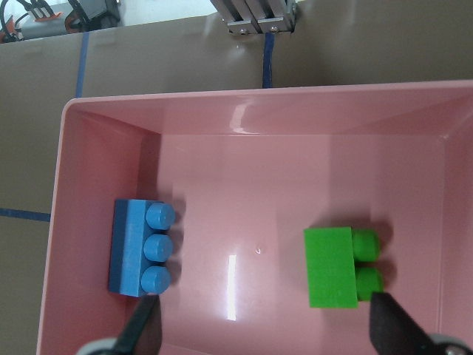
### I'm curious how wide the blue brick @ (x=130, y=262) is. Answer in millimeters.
Approximately 60 millimeters.

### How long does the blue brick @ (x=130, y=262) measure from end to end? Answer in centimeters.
Maybe 9.3 centimeters.

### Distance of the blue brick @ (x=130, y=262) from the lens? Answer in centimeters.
Somewhere near 34.1 centimeters.

